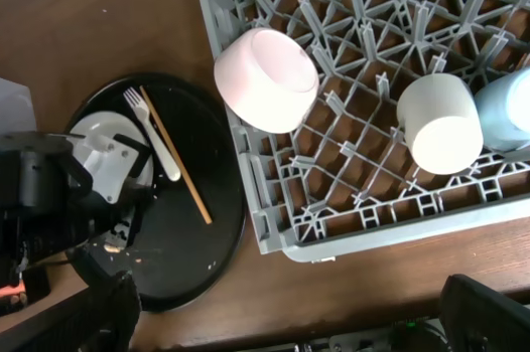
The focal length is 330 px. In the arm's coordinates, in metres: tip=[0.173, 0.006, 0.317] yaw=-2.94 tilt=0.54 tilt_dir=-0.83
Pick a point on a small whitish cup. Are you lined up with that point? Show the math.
Small whitish cup: pixel (438, 121)
Spot straight below the gripper: (367, 207)
Error right in the picture ≈ 0.066 m
Error up in the picture ≈ 0.082 m
Picture right, in the arm's axes = (cos(yaw), sin(yaw)) = (cos(-2.94), sin(-2.94)) = (-0.980, -0.200)
Picture up, in the arm's axes = (-sin(yaw), cos(yaw)) = (0.200, -0.980)
Move = error right × picture right + error up × picture up = 0.066 × (-0.980, -0.200) + 0.082 × (0.200, -0.980) = (-0.048, -0.094) m
Target = tip + move = (0.173, 0.006) + (-0.048, -0.094) = (0.125, -0.088) m
Distance to move = √((-0.048)² + (-0.094)²) = 0.106 m
Lined up (within 0.02 m)? 0.106 ≥ 0.02, so no
